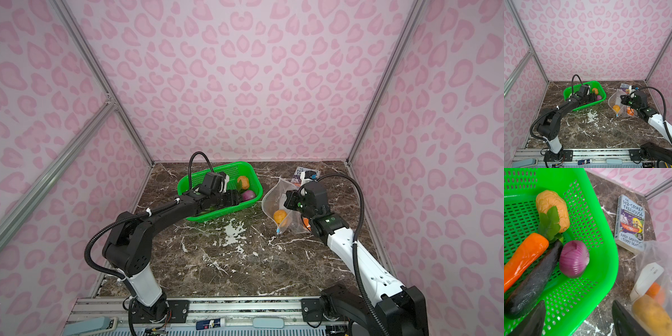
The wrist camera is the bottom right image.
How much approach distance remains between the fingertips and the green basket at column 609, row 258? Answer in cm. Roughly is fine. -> 9cm.
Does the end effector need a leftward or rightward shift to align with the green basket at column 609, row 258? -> Right.
